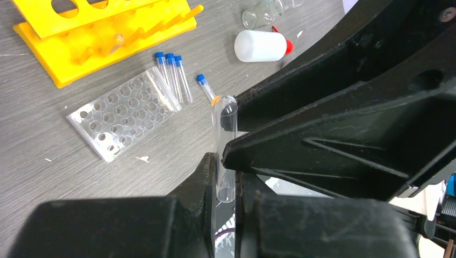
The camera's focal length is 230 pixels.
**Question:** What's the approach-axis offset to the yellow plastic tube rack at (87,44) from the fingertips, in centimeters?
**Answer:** 19.5 cm

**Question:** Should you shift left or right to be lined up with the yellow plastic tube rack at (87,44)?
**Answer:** Left

